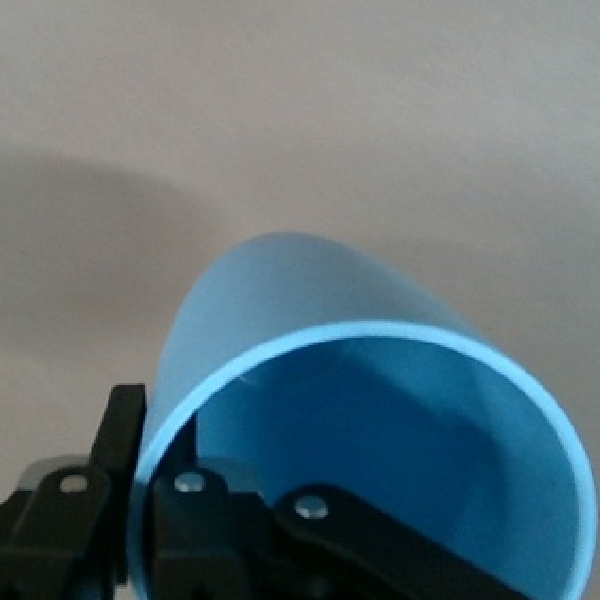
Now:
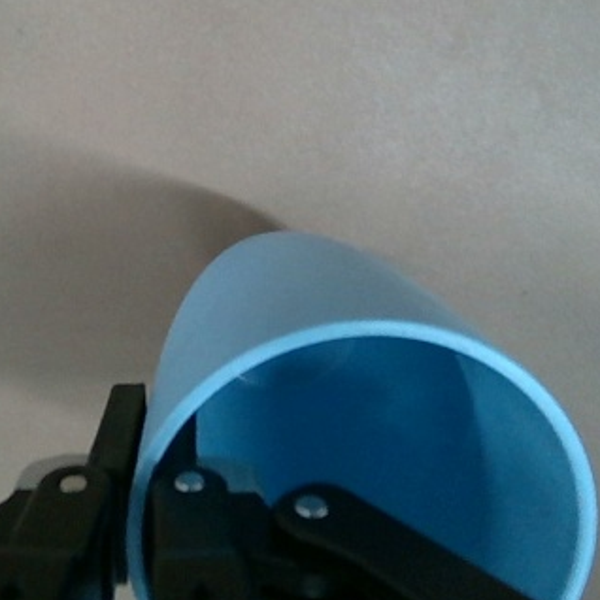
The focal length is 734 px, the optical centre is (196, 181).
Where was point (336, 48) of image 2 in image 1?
[596, 260]
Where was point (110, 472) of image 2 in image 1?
on the gripper
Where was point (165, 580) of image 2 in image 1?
on the gripper
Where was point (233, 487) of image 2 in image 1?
on the gripper
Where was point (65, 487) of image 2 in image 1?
on the gripper
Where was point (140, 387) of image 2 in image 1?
on the gripper
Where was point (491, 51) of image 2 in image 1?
out of view
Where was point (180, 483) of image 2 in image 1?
on the gripper
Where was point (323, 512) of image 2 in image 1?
on the gripper
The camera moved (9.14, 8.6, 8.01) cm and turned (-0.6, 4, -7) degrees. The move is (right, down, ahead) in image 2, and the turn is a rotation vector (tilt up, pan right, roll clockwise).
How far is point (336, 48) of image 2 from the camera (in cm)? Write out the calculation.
Match in image 1: (596, 260)
Lens distortion: small
With the camera's turn undone = (596, 260) rotated by (0.6, -4, 7) degrees = (520, 293)
Parallax in y = 293 - 48 = 245 px
Pixels from centre = 293 - 181 = 112 px
Depth = (focal length * move down - pixels from centre * move ahead) / parallax = (734 * 8.6 - 112 * 8.01) / 245 = (6312.4 - 897.12) / 245 = 5415.28 / 245 = 22.1 cm
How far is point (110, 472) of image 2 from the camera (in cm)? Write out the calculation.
Match in image 1: it moves with the camera, so can't triangulate
Estimated depth ≈ 12.5 cm
